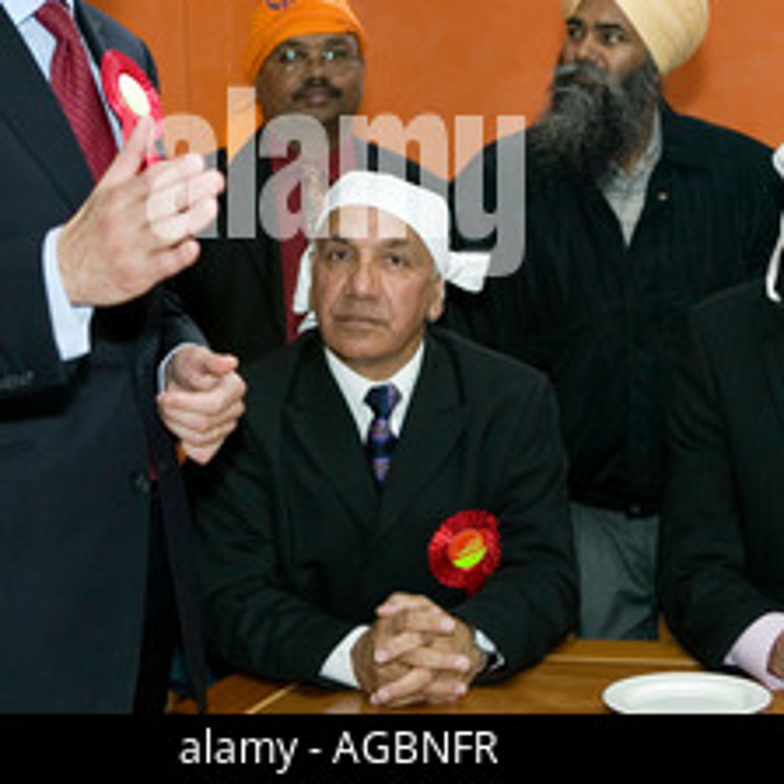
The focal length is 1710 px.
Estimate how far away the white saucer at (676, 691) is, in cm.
235.9
